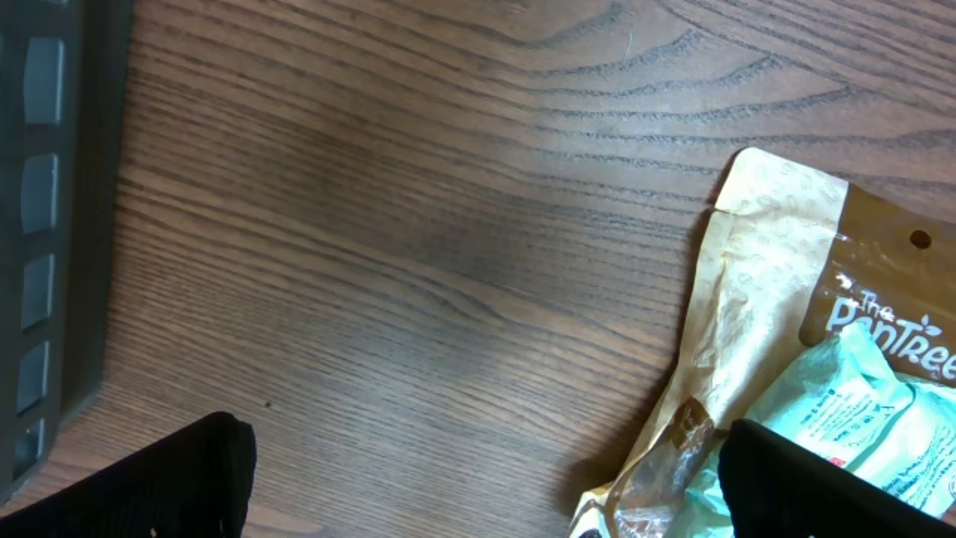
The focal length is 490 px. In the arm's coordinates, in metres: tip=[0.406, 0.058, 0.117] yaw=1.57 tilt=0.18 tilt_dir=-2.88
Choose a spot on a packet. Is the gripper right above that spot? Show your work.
Packet: at (822, 260)
Spot straight below the gripper: (491, 269)
Error right in the image ~ 0.133 m
Error up in the image ~ 0.010 m
Image right, in the arm's axes = (cos(yaw), sin(yaw)) = (cos(1.57), sin(1.57)) = (0.001, 1.000)
Image up, in the arm's axes = (-sin(yaw), cos(yaw)) = (-1.000, 0.001)
Move = error right * image right + error up * image up = 0.133 * (0.001, 1.000) + 0.010 * (-1.000, 0.001) = (-0.010, 0.133) m
New position = tip + move = (0.406, 0.058) + (-0.010, 0.133) = (0.396, 0.191) m
Length of the move = sqrt((-0.010)**2 + 0.133**2) = 0.133 m
Lined up (within 0.02 m)? 0.133 >= 0.02, so no
